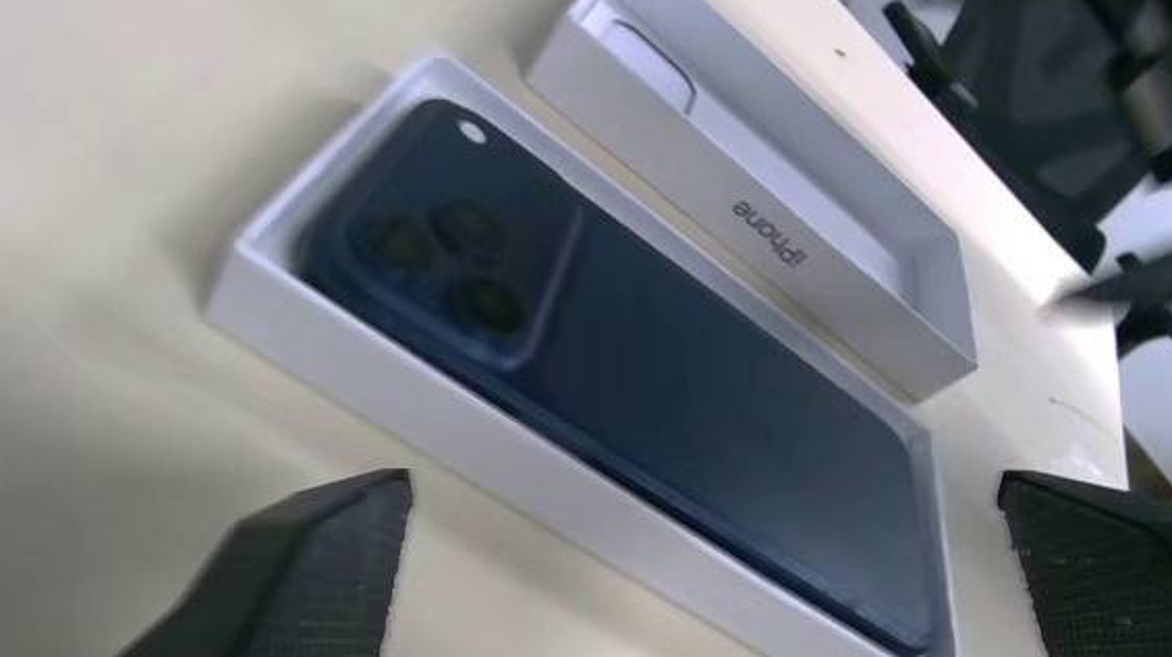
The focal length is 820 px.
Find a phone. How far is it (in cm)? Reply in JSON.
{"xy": [455, 245], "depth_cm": 16.3}
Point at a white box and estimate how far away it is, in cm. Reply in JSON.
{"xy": [262, 303], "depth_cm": 14.0}
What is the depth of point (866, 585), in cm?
18.8
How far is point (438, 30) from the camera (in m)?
0.248
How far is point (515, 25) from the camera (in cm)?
27.9
